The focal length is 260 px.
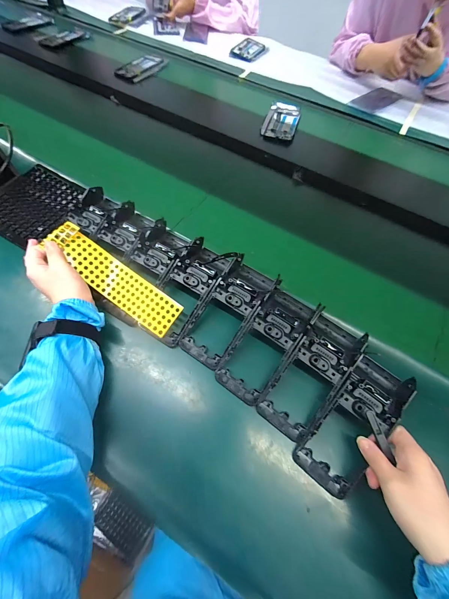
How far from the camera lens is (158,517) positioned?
309 mm

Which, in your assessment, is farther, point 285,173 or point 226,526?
point 285,173

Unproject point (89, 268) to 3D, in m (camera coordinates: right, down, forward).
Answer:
(-0.208, -0.048, 0.404)

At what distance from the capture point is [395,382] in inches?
14.74

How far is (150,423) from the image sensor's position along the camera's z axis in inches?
14.02

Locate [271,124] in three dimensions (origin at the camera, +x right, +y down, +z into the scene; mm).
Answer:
(127, -473, 713)

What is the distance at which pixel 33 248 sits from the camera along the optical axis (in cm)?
37.8

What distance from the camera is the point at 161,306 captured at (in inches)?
15.75

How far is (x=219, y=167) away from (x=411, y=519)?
770 mm

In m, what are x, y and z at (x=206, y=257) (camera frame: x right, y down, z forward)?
(-0.032, -0.074, 0.466)

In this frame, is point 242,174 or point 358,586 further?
point 242,174

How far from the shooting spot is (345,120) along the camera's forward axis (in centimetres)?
77.6

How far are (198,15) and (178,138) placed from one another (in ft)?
2.094

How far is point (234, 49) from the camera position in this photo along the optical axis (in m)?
0.877

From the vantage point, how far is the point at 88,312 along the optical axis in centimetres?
34.5

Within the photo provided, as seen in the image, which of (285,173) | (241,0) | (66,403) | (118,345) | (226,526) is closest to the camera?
(66,403)

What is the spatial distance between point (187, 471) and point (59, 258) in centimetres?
33.5

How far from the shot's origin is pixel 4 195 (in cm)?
49.9

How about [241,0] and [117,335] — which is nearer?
[117,335]

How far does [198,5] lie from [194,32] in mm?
84

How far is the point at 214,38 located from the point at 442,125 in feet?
2.691

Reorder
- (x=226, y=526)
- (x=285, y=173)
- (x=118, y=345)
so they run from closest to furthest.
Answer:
(x=226, y=526)
(x=118, y=345)
(x=285, y=173)

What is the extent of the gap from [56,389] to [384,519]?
1.275 ft
